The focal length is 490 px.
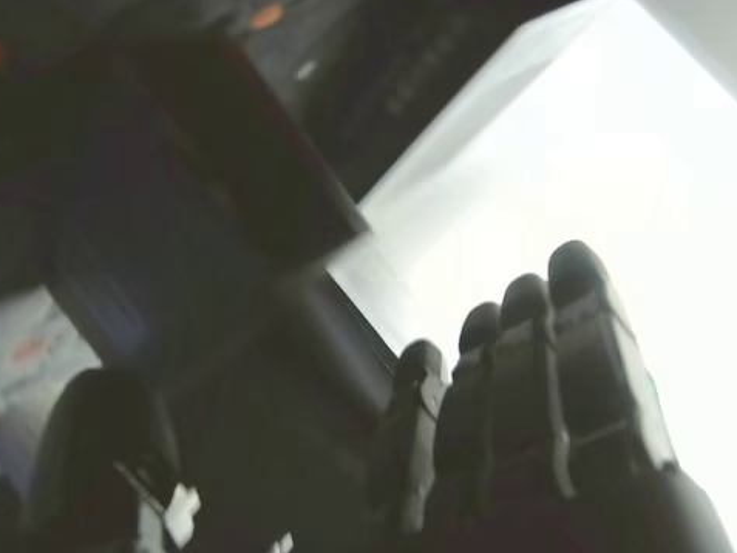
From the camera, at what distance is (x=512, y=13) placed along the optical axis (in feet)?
0.459

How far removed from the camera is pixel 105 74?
0.340 ft

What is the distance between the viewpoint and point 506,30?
14.1 cm

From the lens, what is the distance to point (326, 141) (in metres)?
0.205
